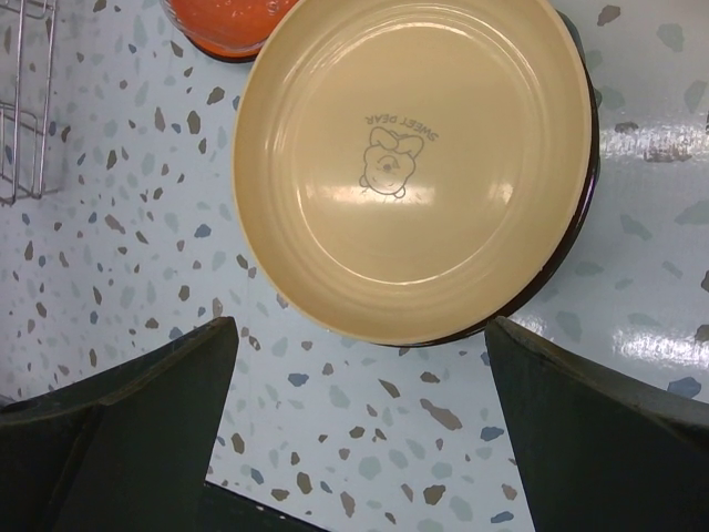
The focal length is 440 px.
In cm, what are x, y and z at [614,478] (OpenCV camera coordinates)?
(4.2, 3.5, 7.3)

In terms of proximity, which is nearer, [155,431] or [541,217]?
[155,431]

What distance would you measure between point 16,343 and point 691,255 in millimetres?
672

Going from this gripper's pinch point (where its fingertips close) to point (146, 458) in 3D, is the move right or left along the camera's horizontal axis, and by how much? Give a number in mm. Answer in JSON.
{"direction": "left", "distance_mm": 43}

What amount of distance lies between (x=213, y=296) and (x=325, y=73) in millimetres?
208

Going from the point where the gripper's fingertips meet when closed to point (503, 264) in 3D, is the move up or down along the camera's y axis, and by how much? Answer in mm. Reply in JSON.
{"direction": "up", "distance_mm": 22}

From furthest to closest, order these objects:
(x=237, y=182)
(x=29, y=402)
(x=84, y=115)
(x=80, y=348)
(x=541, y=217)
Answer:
(x=80, y=348) > (x=84, y=115) > (x=237, y=182) > (x=541, y=217) > (x=29, y=402)

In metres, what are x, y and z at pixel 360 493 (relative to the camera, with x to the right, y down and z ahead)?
(-0.002, 0.168, 0.330)

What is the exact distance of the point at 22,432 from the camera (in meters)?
0.057

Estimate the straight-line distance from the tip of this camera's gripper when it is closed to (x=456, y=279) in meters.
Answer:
0.088

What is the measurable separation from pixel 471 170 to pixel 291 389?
0.730 ft

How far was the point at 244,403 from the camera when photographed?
1.214 feet

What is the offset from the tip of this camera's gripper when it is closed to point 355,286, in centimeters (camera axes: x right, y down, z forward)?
(-0.3, -1.0, 10.1)

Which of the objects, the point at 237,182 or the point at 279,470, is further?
the point at 279,470

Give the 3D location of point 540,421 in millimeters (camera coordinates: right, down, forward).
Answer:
(42, 36, 104)

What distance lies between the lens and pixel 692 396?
22.7cm

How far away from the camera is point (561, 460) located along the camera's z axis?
0.093 m

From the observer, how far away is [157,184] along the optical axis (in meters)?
0.380

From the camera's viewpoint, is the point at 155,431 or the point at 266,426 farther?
the point at 266,426

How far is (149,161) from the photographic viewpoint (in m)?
0.381

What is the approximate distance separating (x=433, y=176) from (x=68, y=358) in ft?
1.537

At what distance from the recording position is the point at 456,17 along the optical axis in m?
0.209

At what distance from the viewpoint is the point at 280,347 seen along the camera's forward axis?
1.129ft

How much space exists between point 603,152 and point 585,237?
4.6cm

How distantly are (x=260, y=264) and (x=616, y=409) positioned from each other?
0.217m

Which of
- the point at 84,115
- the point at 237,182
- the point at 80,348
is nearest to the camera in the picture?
the point at 237,182

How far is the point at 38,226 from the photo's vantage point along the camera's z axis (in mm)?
471
